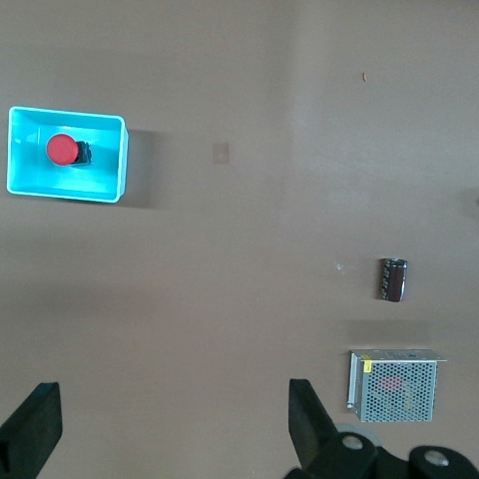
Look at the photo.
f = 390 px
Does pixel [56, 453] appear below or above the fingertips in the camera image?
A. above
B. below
B
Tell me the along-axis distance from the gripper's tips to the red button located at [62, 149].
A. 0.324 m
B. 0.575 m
A
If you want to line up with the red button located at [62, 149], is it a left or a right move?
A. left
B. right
A
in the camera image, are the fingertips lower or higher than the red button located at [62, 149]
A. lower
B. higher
A
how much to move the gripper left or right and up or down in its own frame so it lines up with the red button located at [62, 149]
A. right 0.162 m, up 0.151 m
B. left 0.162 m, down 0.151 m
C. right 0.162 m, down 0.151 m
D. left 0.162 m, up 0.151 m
D
